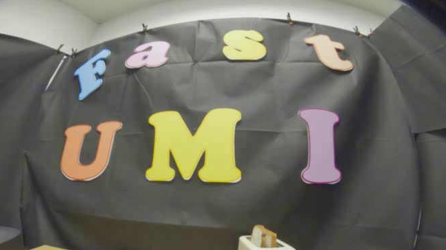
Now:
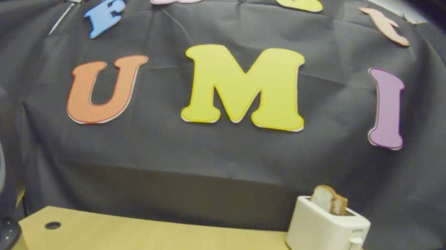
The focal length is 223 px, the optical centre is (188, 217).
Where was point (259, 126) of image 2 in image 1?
[205, 181]
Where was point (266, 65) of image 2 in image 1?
[210, 127]
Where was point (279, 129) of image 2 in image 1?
[221, 182]
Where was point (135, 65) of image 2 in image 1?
[112, 130]
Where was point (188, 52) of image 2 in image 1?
[150, 119]
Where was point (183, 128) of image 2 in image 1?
[147, 185]
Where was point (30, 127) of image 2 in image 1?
[30, 177]
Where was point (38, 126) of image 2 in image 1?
[37, 177]
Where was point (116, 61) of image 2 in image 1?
[98, 126]
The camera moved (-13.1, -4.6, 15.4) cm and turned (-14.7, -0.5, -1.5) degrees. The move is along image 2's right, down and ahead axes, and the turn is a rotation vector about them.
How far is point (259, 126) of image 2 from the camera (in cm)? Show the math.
Match in image 1: (205, 181)
Lens distortion: too large to triangulate
Estimated depth ≈ 57.1 cm
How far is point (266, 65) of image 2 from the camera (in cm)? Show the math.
Match in image 1: (210, 127)
Lens distortion: too large to triangulate
Estimated depth ≈ 49.2 cm
